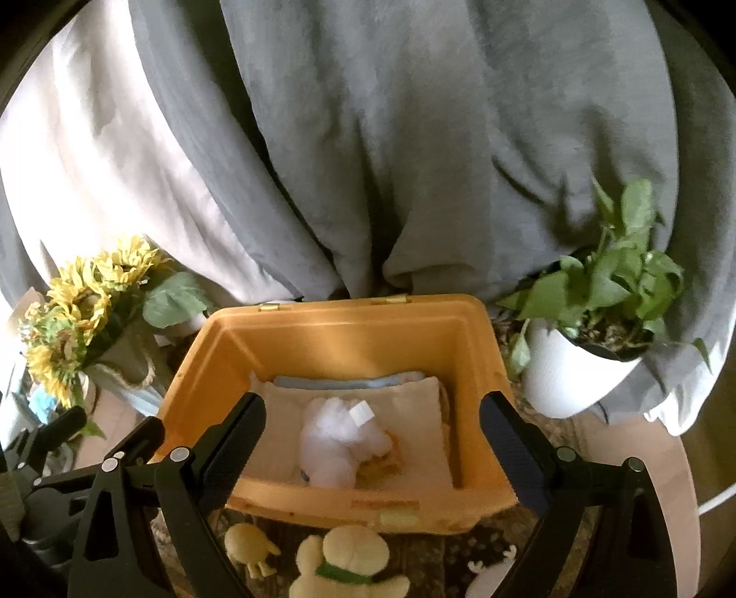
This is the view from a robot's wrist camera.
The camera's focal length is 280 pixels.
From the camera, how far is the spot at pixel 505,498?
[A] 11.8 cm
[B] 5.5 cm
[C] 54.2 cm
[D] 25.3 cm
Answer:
[A]
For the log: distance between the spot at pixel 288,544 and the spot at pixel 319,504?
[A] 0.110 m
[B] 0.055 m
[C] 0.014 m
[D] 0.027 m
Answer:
[A]
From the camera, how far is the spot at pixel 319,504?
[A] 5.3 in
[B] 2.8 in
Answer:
[A]
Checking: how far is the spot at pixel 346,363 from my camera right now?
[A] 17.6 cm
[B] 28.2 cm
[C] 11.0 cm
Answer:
[B]
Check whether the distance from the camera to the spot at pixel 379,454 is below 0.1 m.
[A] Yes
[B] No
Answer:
[B]
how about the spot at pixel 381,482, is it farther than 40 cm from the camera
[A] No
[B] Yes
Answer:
[A]
